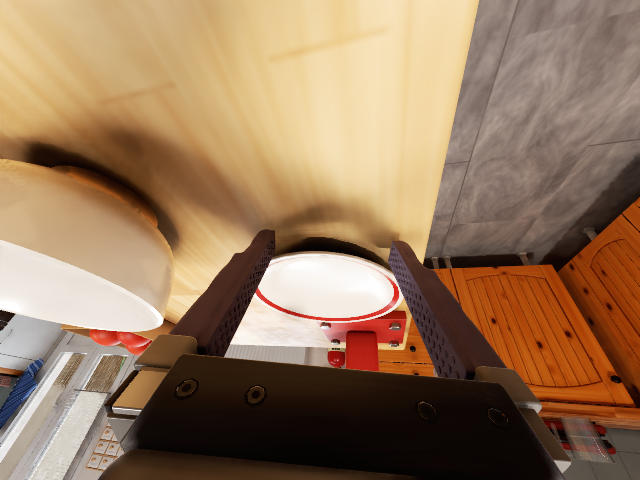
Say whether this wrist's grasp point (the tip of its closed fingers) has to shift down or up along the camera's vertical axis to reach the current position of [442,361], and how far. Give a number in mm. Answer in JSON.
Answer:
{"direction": "down", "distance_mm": 40}

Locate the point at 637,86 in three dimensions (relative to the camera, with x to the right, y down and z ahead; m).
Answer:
(1.118, -0.540, 0.833)

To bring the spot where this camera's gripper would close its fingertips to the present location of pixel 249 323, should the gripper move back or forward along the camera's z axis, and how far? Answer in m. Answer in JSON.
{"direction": "forward", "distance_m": 0.200}

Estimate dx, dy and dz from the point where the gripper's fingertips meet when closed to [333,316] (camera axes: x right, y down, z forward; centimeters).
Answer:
(0.6, 8.3, 10.1)

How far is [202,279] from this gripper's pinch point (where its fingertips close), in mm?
167

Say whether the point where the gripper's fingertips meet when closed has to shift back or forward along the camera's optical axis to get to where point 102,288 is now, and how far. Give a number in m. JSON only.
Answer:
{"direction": "forward", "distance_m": 0.025}

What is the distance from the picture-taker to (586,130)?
962 millimetres

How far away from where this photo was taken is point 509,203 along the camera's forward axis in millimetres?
1290

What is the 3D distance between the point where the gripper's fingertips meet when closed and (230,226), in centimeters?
7.9

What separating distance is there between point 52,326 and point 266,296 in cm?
385.2

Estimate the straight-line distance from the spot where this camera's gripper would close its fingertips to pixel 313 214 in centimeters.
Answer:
2.6

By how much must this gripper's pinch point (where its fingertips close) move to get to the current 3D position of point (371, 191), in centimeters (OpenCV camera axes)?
(2.2, -3.3, -2.7)

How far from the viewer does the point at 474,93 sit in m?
0.89

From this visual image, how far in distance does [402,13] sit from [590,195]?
176.5 cm

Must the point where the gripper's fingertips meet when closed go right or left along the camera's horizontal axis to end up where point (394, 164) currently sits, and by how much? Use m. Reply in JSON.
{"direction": "right", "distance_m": 0.031}

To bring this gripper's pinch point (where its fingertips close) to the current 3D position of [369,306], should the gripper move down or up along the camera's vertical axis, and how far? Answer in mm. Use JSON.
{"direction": "down", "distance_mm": 65}

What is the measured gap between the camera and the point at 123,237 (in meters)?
0.12

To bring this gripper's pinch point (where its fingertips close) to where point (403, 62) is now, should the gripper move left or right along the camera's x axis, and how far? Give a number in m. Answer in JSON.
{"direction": "right", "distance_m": 0.023}

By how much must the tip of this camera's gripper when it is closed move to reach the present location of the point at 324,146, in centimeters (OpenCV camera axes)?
(-0.7, -5.2, -4.7)

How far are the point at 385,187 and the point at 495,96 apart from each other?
110.6cm
